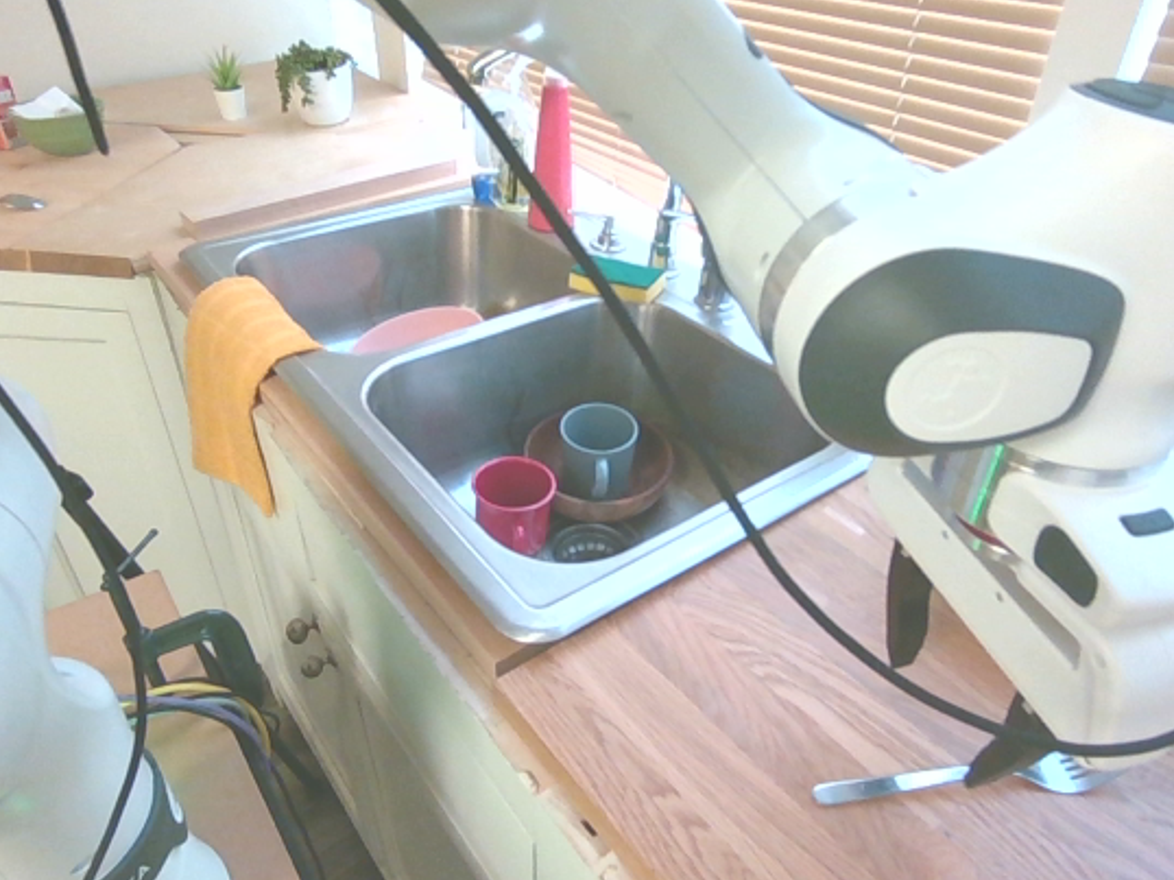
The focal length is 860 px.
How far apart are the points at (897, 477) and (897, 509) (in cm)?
1.9
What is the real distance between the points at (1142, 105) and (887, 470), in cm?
24.3
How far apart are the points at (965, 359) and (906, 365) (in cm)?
1.9
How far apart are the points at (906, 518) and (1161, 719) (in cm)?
15.7
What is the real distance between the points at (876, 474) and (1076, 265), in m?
0.230
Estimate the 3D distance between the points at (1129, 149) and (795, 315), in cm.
11.5
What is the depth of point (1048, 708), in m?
0.388
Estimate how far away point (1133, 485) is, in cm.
34.2
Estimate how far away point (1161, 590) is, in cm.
32.0
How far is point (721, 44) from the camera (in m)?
0.338
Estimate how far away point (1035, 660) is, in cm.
39.0
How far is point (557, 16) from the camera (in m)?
0.256
